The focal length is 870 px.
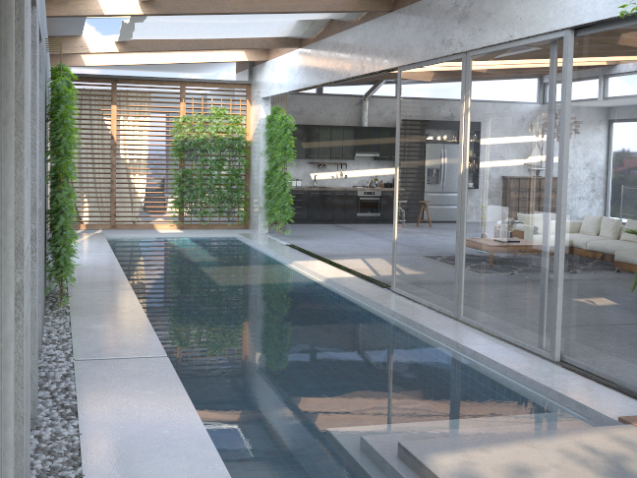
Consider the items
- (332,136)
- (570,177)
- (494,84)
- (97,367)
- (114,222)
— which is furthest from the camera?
(332,136)

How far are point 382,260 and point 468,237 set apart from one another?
16.7 feet

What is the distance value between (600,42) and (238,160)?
12.1 metres

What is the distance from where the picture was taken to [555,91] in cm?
723

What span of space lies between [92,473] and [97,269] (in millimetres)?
7575

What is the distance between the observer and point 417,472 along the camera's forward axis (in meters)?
4.88

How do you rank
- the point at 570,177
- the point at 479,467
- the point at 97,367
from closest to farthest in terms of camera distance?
1. the point at 479,467
2. the point at 97,367
3. the point at 570,177

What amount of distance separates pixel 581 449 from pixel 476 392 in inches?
58.5

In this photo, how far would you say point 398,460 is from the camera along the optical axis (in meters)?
5.06

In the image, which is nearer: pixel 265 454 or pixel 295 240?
pixel 265 454

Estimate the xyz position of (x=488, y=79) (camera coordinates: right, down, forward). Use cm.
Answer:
(163, -153, 835)

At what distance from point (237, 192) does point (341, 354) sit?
36.2ft

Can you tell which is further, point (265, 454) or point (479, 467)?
point (265, 454)

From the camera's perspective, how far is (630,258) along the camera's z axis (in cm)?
647

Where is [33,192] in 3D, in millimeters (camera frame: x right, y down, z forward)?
(-1661, -273, 5047)

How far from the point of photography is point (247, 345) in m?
7.87

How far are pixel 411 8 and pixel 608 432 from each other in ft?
20.0

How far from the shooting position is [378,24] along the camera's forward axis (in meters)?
11.1

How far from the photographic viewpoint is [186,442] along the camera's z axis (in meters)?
5.04

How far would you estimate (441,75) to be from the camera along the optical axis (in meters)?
9.35

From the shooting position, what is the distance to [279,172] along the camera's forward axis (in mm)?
16746

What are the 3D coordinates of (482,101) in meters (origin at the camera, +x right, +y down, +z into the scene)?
(1.59, -1.34, 8.48)
